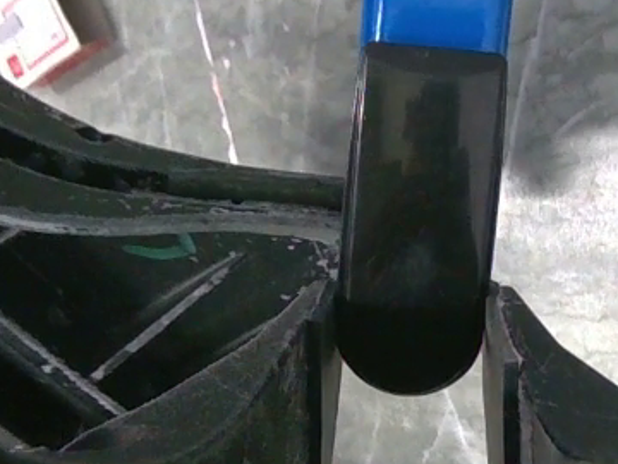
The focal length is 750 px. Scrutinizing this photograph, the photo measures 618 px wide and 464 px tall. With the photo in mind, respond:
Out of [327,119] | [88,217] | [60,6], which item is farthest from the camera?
[60,6]

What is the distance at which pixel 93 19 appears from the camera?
32.2 centimetres

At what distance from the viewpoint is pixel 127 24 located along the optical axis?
313 millimetres

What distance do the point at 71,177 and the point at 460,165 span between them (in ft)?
0.35

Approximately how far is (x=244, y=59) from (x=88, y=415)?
13.9 cm

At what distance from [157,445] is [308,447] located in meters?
0.05

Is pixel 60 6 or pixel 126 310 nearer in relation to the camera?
pixel 126 310

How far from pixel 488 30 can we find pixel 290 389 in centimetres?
6.7

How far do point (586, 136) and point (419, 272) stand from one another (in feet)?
0.28

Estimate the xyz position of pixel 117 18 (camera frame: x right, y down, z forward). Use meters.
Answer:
(-0.075, -0.086, 0.316)

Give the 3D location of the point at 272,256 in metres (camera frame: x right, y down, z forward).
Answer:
(-0.008, 0.006, 0.189)

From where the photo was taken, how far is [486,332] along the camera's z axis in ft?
0.45

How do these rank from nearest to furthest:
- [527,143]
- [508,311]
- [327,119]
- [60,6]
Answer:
[508,311] → [527,143] → [327,119] → [60,6]

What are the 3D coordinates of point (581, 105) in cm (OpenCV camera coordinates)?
(7.2, -3.3, 18.7)

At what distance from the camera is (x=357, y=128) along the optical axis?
128 millimetres

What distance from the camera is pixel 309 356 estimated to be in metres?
0.12

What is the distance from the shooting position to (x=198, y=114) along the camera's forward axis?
0.30 metres

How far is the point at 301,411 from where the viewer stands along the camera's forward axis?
11.2cm

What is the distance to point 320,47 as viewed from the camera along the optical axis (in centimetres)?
24.5

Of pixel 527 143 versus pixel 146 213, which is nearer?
pixel 146 213

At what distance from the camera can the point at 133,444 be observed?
0.247 feet

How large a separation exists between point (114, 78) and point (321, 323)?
0.24 m

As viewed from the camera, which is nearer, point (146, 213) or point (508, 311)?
point (508, 311)
